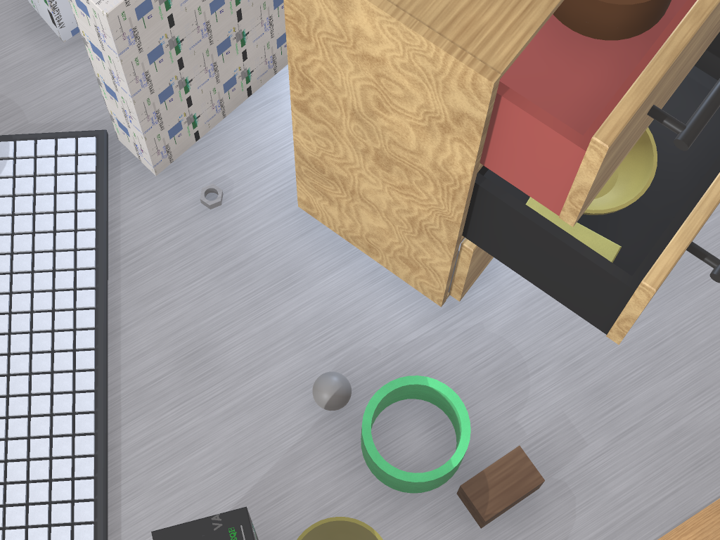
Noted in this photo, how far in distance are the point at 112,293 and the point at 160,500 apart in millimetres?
195

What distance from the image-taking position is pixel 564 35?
0.938 m

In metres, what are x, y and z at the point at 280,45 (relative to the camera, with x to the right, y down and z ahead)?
(-0.074, -0.211, 1.203)

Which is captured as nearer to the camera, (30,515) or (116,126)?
(30,515)

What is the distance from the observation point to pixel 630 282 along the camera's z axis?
35.81 inches

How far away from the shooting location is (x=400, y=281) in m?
1.169

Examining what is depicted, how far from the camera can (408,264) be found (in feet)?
3.692

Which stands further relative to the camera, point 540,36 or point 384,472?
point 384,472

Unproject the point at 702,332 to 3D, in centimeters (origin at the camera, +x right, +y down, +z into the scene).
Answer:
(30.9, 5.6, 115.7)

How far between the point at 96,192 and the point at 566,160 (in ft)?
1.704

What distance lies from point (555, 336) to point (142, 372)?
14.59 inches

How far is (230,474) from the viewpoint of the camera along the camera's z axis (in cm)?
110.3

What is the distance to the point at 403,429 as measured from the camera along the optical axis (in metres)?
1.120

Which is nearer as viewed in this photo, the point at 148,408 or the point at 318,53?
the point at 318,53

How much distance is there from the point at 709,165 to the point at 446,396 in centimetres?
29.1

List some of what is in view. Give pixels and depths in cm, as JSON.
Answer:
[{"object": "block", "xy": [500, 486], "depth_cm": 106.8}, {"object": "nut", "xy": [211, 190], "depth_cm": 119.2}]

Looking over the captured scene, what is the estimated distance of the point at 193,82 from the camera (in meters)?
1.122

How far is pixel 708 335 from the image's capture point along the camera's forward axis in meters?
1.155
